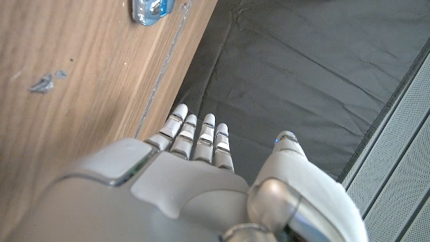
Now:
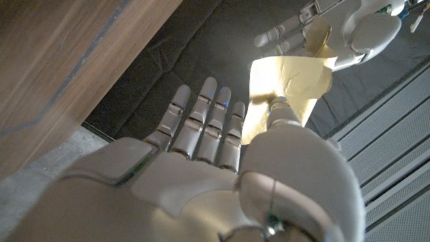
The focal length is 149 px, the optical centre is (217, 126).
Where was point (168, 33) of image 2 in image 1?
[187, 89]
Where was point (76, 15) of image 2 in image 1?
[129, 110]
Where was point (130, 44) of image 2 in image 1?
[162, 112]
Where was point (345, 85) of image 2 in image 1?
[372, 63]
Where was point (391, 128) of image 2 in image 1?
out of view
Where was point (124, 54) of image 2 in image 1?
[158, 122]
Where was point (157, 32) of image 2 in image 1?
[177, 92]
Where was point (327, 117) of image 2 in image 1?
[367, 101]
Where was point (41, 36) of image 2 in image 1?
[110, 138]
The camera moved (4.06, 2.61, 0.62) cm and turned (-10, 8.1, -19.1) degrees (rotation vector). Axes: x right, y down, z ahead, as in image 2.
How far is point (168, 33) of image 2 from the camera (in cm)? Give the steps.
Same point in image 1: (187, 89)
Lens distortion: small, but non-square pixels can throw off triangulation
Depth by eye ≈ 52.1 cm
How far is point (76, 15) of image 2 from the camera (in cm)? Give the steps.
Same point in image 1: (129, 110)
Lens distortion: small, but non-square pixels can throw off triangulation
Depth by eye ≈ 20.5 cm
